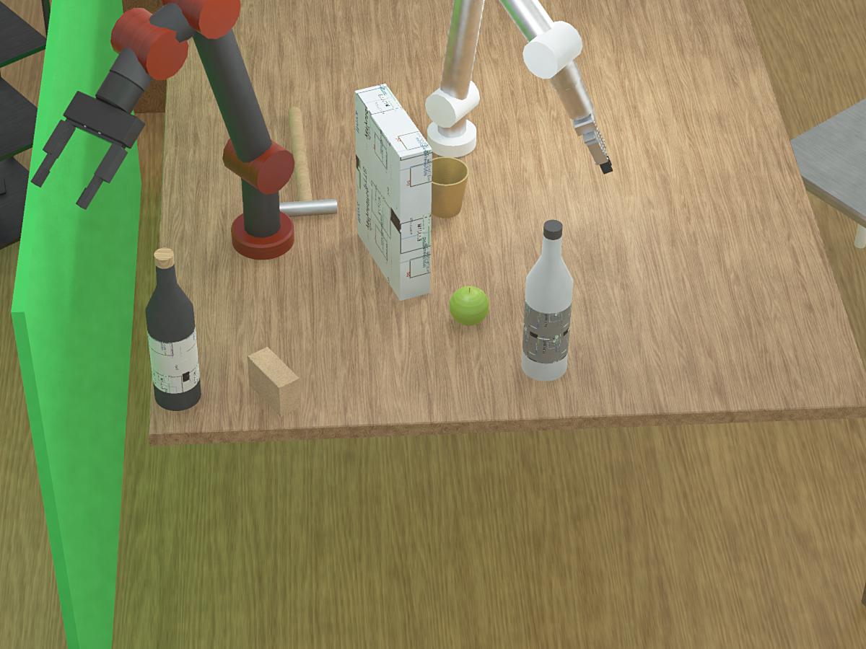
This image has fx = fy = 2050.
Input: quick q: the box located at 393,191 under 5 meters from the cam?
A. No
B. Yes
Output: B
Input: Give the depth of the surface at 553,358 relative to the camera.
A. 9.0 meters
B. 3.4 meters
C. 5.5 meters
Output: B
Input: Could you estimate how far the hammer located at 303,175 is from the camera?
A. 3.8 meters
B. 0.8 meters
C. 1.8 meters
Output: A
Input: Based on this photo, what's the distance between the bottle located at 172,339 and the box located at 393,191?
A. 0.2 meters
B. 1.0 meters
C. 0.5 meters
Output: C
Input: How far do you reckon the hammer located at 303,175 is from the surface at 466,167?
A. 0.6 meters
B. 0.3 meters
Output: B
